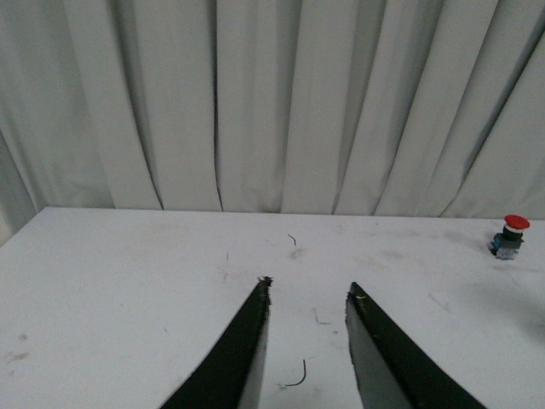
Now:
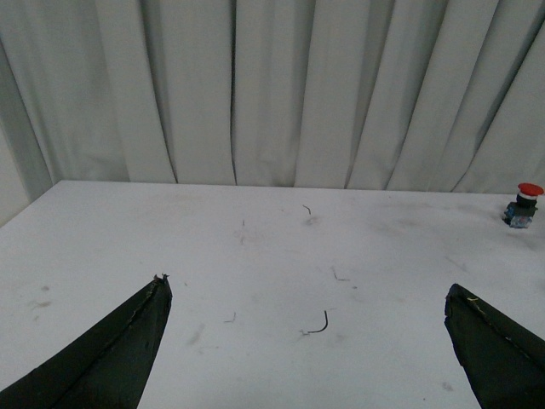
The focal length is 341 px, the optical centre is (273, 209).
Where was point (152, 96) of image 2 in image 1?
[132, 128]
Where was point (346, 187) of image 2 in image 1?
[333, 212]
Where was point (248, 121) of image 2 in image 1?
[232, 151]
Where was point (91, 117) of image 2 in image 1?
[72, 146]
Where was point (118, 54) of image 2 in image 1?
[96, 89]
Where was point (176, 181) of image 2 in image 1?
[162, 208]
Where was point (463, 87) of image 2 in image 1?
[450, 120]
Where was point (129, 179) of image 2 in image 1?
[114, 205]
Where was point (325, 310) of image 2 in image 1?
[304, 359]
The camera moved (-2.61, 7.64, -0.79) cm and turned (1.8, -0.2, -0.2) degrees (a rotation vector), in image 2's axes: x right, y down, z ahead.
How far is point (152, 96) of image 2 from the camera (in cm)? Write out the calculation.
Match in image 1: (132, 128)
Lens distortion: small
Corrected for the turn = (132, 128) rotated by (-1.8, 0.2, 0.2) degrees = (135, 139)
Parallax in y = 139 − 96 = 43 px
Pixels from centre = 139 − 209 = -70 px
Depth = (focal length × move down − pixels from centre × move ahead) ÷ parallax = (341 × 7.64 − (-70) × (-0.79)) ÷ 43 = (2605.24 − 55.3) ÷ 43 = 2549.94 ÷ 43 = 59.3 cm
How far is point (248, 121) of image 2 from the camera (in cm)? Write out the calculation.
Match in image 1: (232, 151)
Lens distortion: small
Corrected for the turn = (232, 151) rotated by (-1.8, 0.2, 0.2) degrees = (234, 162)
Parallax in y = 162 − 121 = 41 px
Pixels from centre = 162 − 209 = -47 px
Depth = (focal length × move down − pixels from centre × move ahead) ÷ parallax = (341 × 7.64 − (-47) × (-0.79)) ÷ 41 = (2605.24 − 37.13) ÷ 41 = 2568.11 ÷ 41 = 62.6 cm
